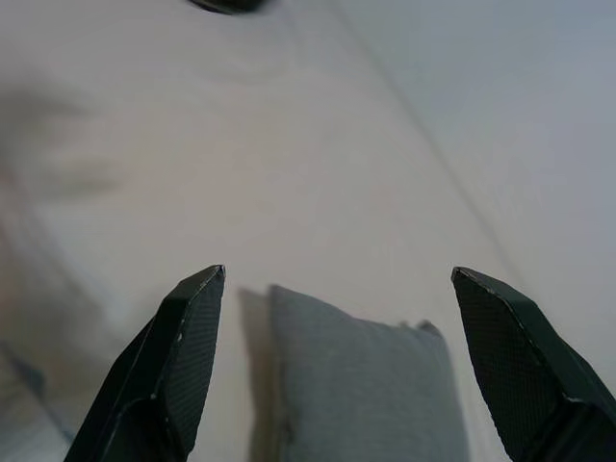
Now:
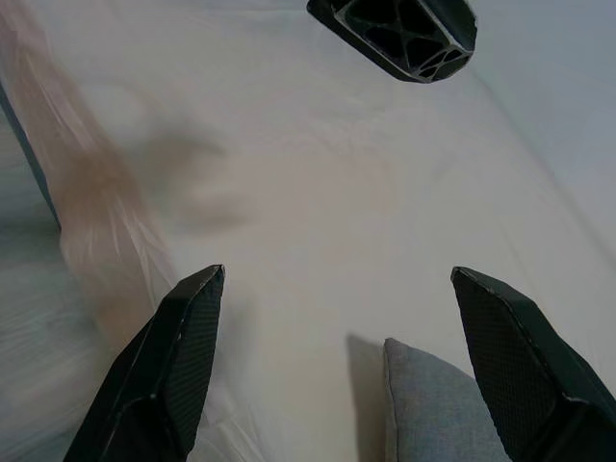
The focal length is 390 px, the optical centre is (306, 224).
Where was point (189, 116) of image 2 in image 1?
[40, 74]
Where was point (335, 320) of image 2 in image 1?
hidden
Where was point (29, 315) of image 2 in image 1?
out of view
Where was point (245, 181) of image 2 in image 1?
[115, 144]
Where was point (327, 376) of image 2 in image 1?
hidden
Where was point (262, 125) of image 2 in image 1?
[131, 84]
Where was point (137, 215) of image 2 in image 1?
out of view
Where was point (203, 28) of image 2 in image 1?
out of view
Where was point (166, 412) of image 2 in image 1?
on the gripper
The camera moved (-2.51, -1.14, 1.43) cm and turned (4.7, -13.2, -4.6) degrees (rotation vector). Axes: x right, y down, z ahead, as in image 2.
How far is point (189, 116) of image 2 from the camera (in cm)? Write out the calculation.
Same point in image 1: (40, 74)
Lens distortion: small
With the camera's turn undone = (40, 74) rotated by (-4.7, 13.2, 4.6) degrees = (170, 109)
Disparity in x = 170 - 189 = -19 px
Pixels from centre = 170 - 306 = -136 px
Depth = (focal length * move right - pixels from centre * move ahead) / disparity = (390 * (-2.51) - (-136) * 1.43) / (-19) = (-978.9 - (-194.48)) / (-19) = -784.42 / (-19) = 41.3 cm
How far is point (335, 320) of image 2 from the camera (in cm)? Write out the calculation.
Same point in image 1: hidden, so can't triangulate
Depth ≈ 34.5 cm
